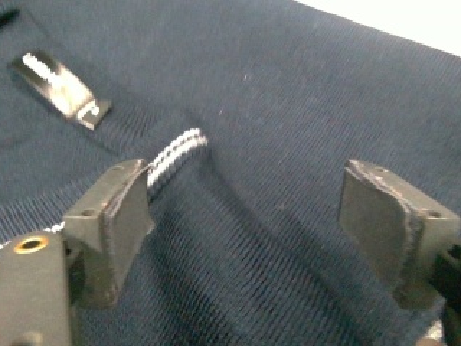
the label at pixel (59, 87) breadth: 0.017 meters
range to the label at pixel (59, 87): 0.143 meters
